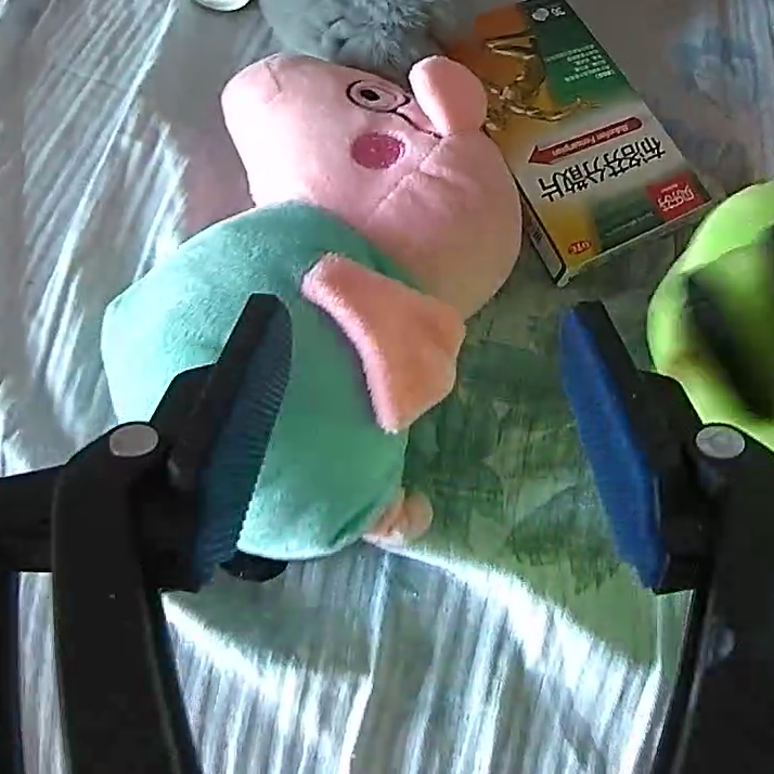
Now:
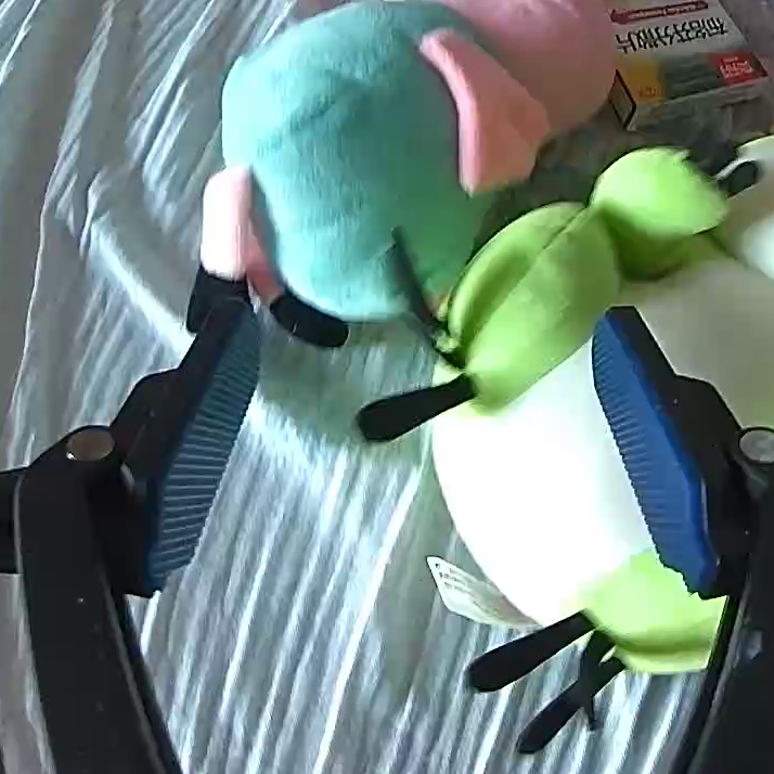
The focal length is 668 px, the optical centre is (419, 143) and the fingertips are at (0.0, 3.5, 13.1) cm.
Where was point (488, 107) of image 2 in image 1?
[394, 339]
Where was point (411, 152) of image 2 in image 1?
[317, 410]
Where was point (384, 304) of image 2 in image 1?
[322, 549]
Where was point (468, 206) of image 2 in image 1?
[393, 439]
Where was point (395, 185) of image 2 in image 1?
[303, 449]
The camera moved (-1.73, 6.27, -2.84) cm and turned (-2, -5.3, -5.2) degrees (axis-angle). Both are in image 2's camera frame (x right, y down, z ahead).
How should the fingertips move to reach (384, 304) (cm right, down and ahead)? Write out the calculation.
Match in image 1: (322, 549)
Lens distortion: too large to triangulate
Depth by eye ≈ 20.4 cm
Right of the camera = (x - centre x) * depth / focal length = (384 - 419) * 20.4 / 668 = -1.1 cm
Down from the camera = (y - centre y) * depth / focal length = (304 - 143) * 20.4 / 668 = 4.9 cm
Offset = (right, down, depth) - fingertips = (-1.1, 4.9, 20.4) - (0.0, 3.5, 13.1) = (-1.1, 1.4, 7.3) cm
Between the fingers? no
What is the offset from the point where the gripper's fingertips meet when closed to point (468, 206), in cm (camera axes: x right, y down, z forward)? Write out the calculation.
Match in image 1: (393, 439)
Lens distortion: too large to triangulate
Depth by eye ≈ 21.2 cm
Right of the camera = (x - centre x) * depth / focal length = (468 - 419) * 21.2 / 668 = 1.6 cm
Down from the camera = (y - centre y) * depth / focal length = (206 - 143) * 21.2 / 668 = 2.0 cm
Offset = (right, down, depth) - fingertips = (1.6, 2.0, 21.2) - (0.0, 3.5, 13.1) = (1.6, -1.5, 8.1) cm
Between the fingers? no
